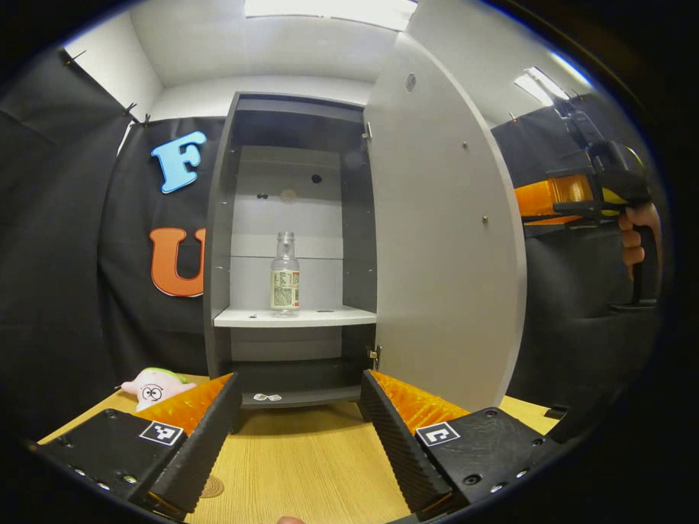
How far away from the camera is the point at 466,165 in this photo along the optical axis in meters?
0.277

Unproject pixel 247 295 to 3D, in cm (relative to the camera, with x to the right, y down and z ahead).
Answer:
(-28.9, 11.0, 64.7)

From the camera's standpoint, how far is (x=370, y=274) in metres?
0.566

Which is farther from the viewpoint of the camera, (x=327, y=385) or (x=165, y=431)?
(x=327, y=385)

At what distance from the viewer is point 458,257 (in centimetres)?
30.8

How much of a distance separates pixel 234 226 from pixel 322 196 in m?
0.304

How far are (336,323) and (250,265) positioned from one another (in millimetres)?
346

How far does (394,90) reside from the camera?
400 mm

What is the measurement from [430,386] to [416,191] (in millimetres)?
359

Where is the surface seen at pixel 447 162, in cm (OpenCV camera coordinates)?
(14.9, -16.3, 31.1)

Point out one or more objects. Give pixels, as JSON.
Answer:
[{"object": "wooden bench", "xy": [296, 467]}, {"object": "clear bottle", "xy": [284, 274]}, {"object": "open cabinet", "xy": [219, 242]}]

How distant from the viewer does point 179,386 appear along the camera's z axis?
0.453m

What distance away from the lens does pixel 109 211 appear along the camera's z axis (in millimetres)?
593

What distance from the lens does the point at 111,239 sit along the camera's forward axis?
0.595 m

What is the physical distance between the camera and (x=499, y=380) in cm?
21.1

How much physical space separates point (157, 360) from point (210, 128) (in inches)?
46.93

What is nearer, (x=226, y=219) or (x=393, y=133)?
(x=393, y=133)
